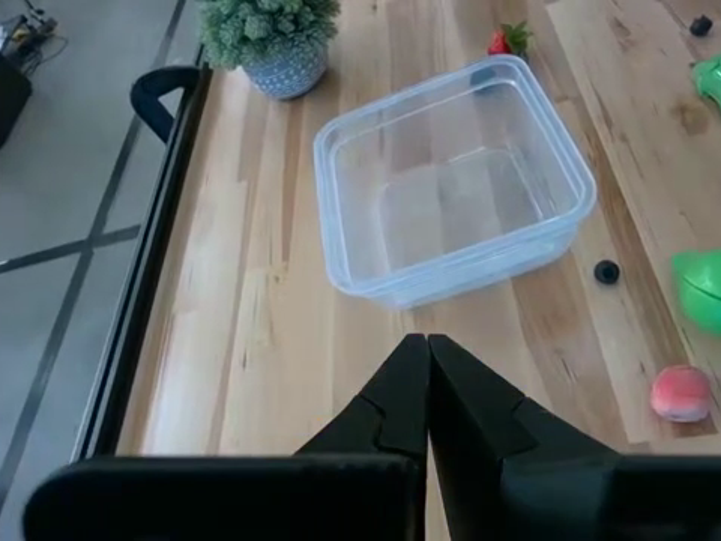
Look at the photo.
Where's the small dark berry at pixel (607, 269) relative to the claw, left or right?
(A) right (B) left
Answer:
A
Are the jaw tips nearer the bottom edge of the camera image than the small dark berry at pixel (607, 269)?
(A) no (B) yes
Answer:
B
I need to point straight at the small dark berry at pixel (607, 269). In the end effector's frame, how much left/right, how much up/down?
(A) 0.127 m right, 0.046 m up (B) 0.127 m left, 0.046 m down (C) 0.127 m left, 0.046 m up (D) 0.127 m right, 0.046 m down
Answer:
D
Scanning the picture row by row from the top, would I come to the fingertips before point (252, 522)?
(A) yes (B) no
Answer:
A
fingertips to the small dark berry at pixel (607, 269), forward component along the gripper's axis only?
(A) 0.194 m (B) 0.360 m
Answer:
A
